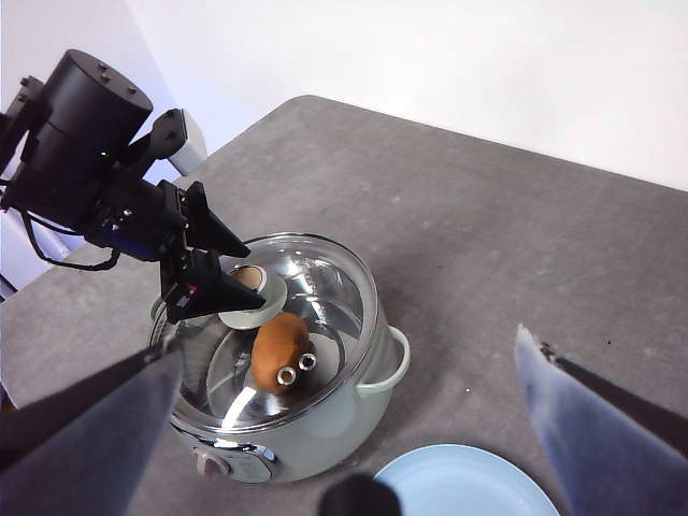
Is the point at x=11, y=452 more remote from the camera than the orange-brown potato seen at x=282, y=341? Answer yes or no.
No

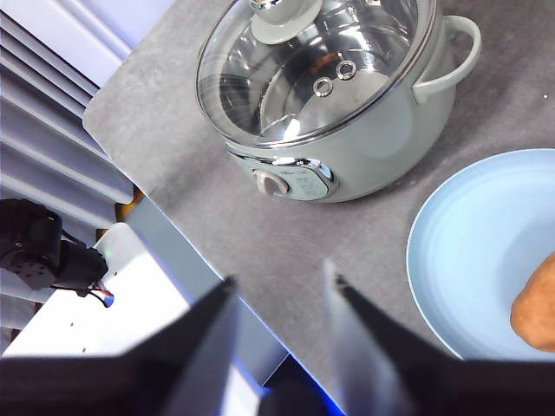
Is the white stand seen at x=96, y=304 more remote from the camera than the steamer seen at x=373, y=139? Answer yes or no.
Yes

